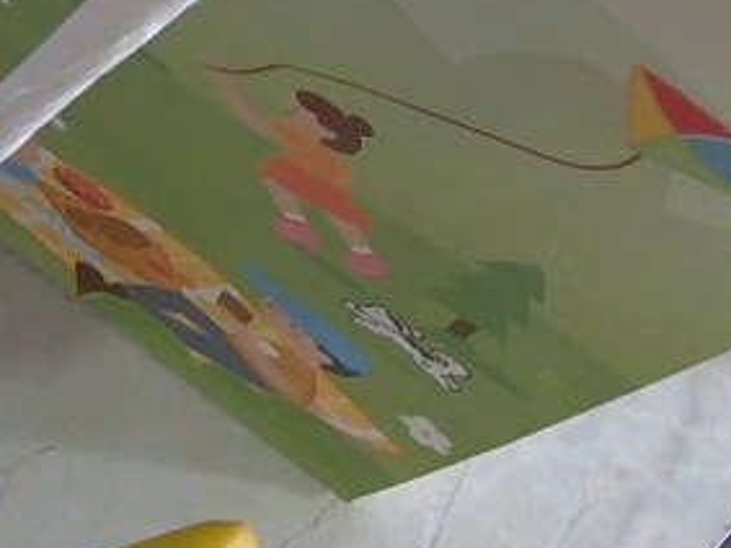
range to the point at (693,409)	34.1 cm.
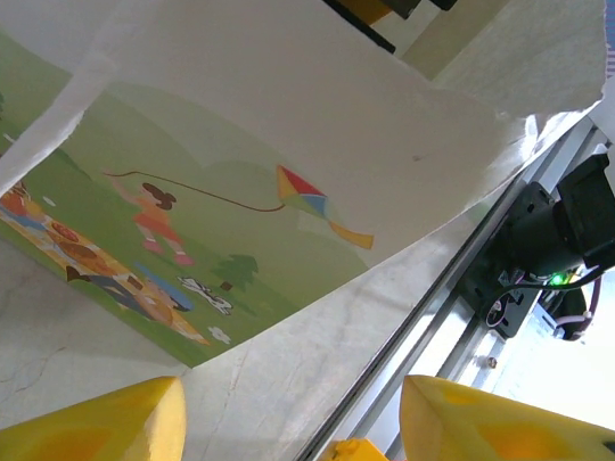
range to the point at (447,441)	6.9 cm.
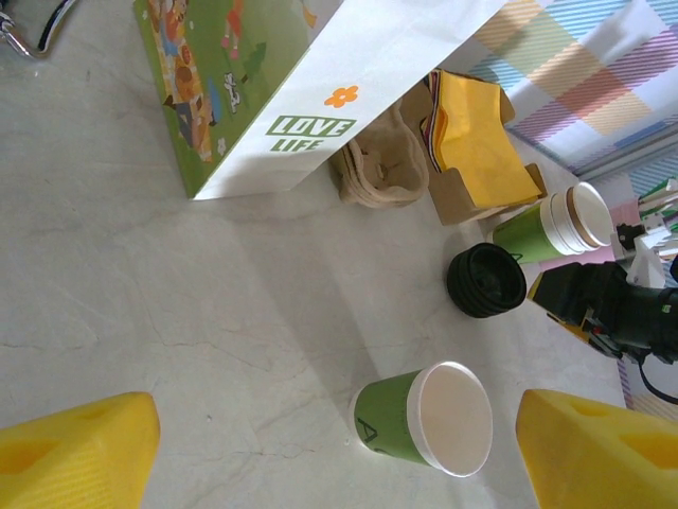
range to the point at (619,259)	42.1 cm.
